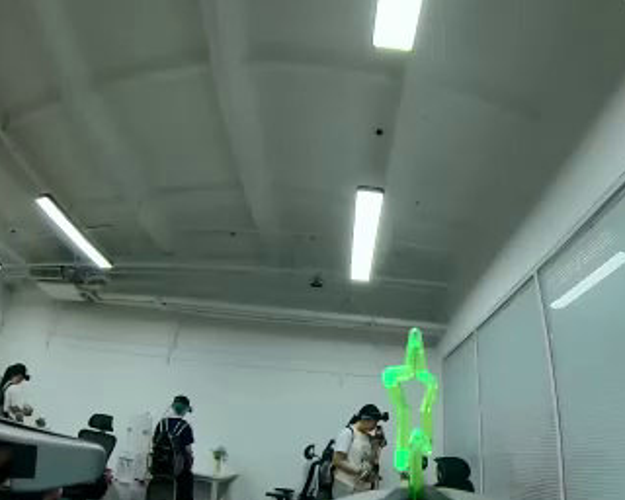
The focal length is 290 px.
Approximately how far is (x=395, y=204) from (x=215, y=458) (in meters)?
3.80

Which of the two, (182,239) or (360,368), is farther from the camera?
(182,239)

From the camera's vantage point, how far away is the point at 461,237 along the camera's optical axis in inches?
137.95

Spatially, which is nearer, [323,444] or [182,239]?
[323,444]

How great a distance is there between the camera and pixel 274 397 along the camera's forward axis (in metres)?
3.77

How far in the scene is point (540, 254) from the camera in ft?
5.64

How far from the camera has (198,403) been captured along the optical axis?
384.6 cm

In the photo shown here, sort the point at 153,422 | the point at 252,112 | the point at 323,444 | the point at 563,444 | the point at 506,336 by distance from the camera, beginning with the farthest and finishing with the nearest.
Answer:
the point at 153,422, the point at 323,444, the point at 252,112, the point at 506,336, the point at 563,444

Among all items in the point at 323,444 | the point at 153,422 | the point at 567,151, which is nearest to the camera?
the point at 567,151

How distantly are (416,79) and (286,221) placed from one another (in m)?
2.39

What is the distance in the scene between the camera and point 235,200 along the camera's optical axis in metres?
3.96

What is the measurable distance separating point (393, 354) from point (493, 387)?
2009 mm

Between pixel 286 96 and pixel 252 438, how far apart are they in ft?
12.62

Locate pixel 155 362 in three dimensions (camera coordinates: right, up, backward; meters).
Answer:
(-2.449, -1.512, -4.309)

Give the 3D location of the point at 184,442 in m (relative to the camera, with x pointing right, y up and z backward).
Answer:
(-1.545, -1.945, -2.872)

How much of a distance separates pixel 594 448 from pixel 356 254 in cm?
243.8

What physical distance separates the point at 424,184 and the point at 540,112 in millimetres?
1354

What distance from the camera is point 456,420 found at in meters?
2.64

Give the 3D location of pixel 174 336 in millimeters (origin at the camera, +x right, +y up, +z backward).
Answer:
(-2156, -1201, -4517)

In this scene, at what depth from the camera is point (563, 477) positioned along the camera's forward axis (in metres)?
0.88

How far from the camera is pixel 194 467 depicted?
3.32m

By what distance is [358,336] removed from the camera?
417.9 cm

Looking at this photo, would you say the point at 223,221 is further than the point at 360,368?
Yes
